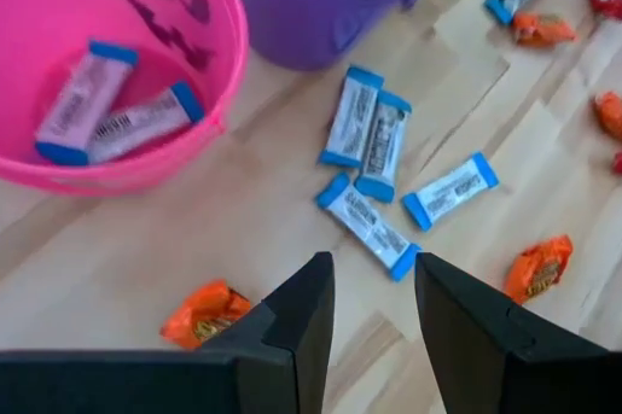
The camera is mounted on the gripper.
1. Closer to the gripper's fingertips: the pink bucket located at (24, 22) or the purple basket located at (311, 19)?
The purple basket.
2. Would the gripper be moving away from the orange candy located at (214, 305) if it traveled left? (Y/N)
N.
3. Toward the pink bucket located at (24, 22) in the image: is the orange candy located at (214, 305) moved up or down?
Up.
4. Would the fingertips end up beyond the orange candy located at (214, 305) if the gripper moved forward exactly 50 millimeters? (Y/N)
N.
